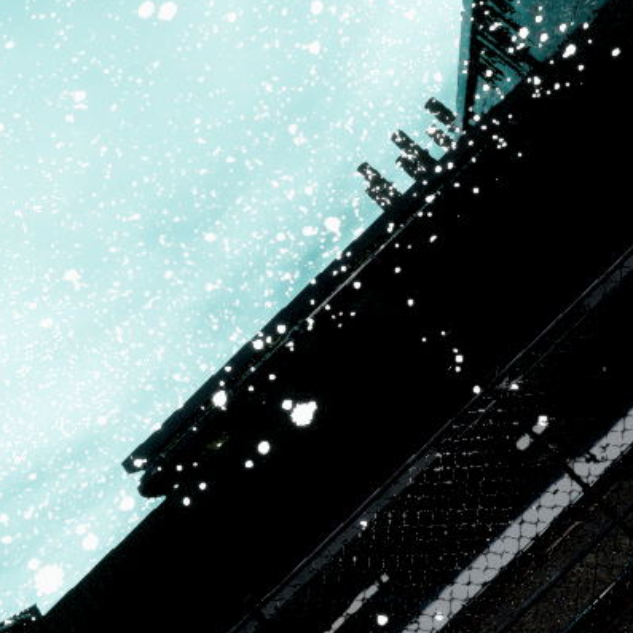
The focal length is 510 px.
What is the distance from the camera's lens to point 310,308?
2757cm

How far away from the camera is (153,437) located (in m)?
28.0

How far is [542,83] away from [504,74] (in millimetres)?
4362

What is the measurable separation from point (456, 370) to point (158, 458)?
18.8 metres

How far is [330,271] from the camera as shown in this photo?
88.3 ft

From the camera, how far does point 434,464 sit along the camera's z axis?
8250 millimetres

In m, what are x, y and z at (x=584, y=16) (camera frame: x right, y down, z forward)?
(12.00, -13.47, 21.30)

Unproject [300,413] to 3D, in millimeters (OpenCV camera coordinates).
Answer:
(-110, 682, 3733)

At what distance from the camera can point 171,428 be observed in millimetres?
27857

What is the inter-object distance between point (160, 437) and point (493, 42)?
28.3 m

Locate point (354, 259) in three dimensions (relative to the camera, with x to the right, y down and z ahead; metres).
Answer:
(2.04, -3.12, 26.80)

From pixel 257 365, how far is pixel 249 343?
1.44m

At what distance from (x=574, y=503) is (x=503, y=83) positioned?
31186 millimetres

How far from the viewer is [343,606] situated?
8.47 meters

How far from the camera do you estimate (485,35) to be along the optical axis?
27247mm

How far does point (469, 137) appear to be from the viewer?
2607 cm

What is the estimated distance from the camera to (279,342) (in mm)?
28035

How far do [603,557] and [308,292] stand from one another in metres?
22.5
